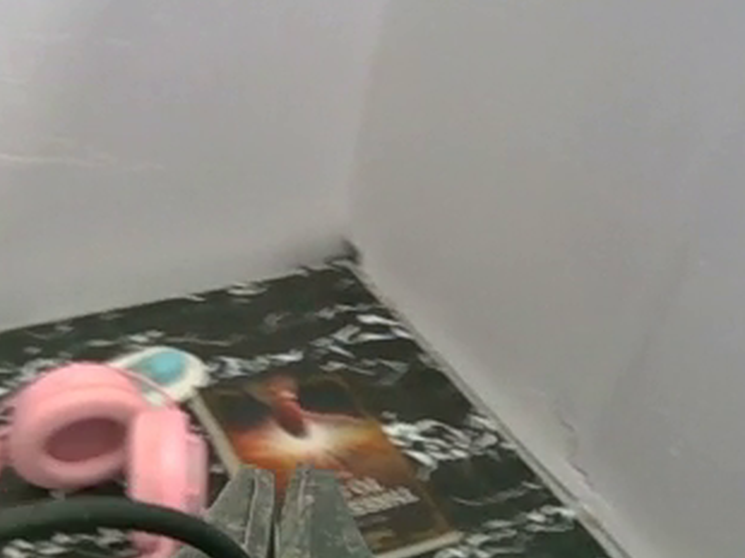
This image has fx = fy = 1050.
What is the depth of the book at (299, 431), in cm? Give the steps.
Real size ≈ 22.6 cm
Endpoints: (220, 384), (445, 518)
Size in pixels = sqrt((445 - 220)^2 + (518 - 384)^2) = 262 px
Distance = focal length * real size / size in pixels = 1050 * 22.6 / 262 = 90.6 cm
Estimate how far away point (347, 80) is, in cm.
102.3
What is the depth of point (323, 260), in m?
1.107
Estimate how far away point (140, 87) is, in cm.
91.6
